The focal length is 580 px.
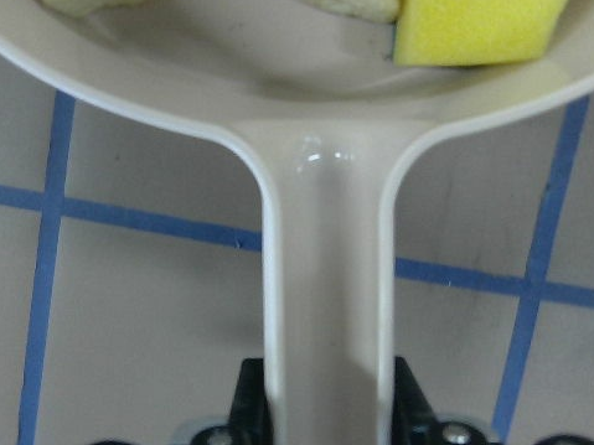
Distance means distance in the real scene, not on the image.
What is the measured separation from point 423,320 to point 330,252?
16.0 cm

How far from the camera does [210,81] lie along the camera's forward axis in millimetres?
178

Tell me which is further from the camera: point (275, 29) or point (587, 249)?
point (587, 249)

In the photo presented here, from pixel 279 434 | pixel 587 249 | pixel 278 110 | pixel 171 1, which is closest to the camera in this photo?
pixel 279 434

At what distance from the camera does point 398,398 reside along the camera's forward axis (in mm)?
131

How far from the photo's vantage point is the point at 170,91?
0.524ft

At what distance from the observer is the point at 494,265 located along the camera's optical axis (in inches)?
11.08

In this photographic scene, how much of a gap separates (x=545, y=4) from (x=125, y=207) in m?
0.199

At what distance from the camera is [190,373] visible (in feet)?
0.947

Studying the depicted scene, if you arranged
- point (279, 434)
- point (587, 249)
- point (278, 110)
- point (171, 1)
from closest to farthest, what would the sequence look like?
point (279, 434), point (278, 110), point (171, 1), point (587, 249)

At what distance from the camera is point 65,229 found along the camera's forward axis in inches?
11.09

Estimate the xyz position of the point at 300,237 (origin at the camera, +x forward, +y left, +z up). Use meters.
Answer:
(0.139, -0.001, -0.004)

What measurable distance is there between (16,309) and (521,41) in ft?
0.836

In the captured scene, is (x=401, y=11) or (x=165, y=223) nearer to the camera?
(x=401, y=11)

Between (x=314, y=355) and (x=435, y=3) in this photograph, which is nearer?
(x=314, y=355)

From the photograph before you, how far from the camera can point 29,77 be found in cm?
27.5

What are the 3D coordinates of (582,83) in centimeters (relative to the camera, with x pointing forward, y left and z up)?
(14.1, -6.8, 3.3)

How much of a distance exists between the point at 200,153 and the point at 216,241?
1.69 inches

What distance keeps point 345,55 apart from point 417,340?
0.159m

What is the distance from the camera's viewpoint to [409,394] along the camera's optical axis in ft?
0.433

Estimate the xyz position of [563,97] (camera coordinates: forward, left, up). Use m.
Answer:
(0.141, -0.064, 0.030)

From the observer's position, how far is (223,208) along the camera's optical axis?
0.919ft

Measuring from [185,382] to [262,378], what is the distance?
0.163 metres
